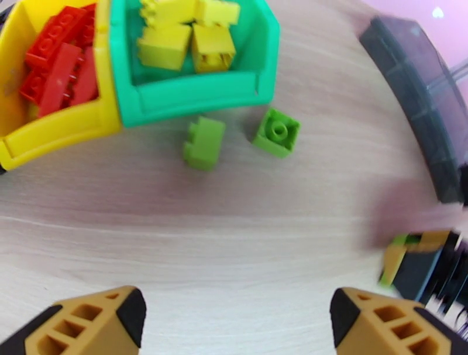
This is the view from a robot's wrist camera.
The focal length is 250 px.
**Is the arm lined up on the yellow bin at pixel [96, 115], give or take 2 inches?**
No

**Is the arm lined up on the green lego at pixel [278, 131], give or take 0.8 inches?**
No

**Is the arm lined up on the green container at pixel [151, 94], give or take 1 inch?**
No

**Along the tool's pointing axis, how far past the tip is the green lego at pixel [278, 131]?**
14.3 centimeters

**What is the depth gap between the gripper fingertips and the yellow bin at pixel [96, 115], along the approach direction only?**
9.4 centimeters

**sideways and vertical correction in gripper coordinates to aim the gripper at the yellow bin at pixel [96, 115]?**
Left 10.0 centimeters and up 5.9 centimeters

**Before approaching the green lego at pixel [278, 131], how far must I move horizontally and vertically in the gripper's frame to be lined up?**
Right 3.4 centimeters and up 2.9 centimeters

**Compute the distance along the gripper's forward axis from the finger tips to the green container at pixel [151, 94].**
10.7 centimeters

